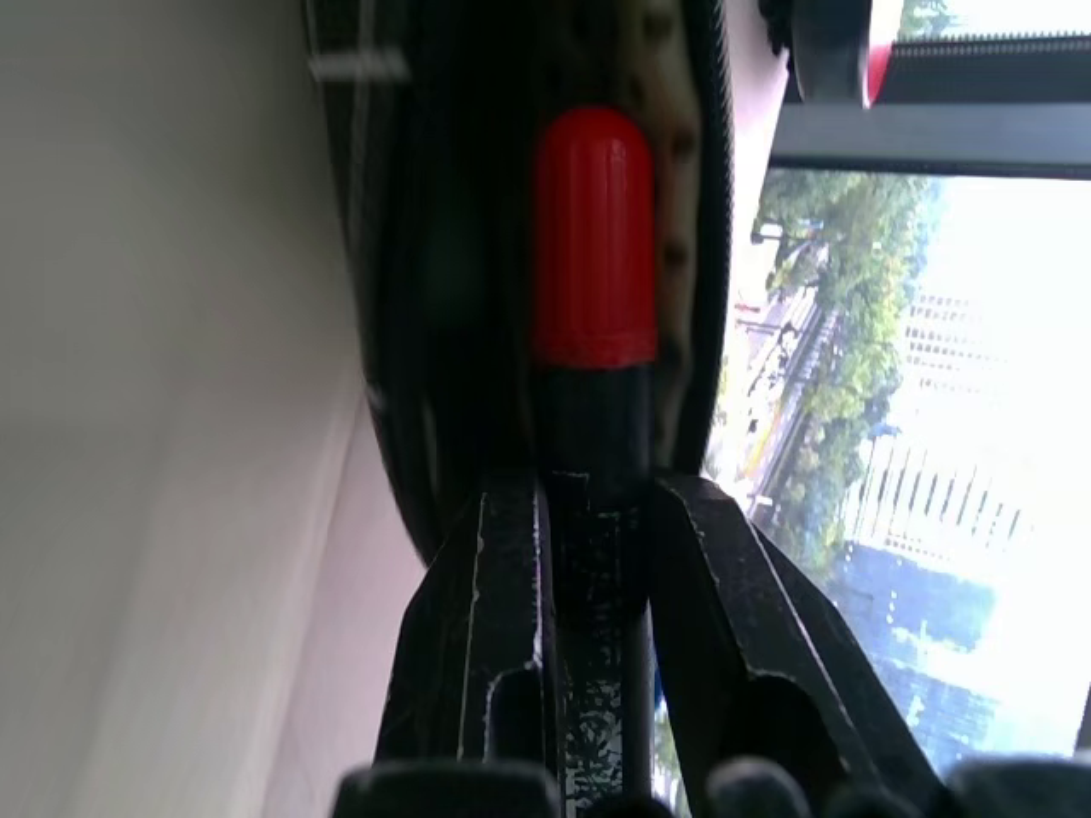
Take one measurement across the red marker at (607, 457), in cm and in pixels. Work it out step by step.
True size ≈ 1.5 cm
Endpoints: (539, 457), (648, 457)
Apparent size = 648 − 539 = 109 px
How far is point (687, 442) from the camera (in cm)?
9.7
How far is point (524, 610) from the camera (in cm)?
6.2
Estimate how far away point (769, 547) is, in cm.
7.3
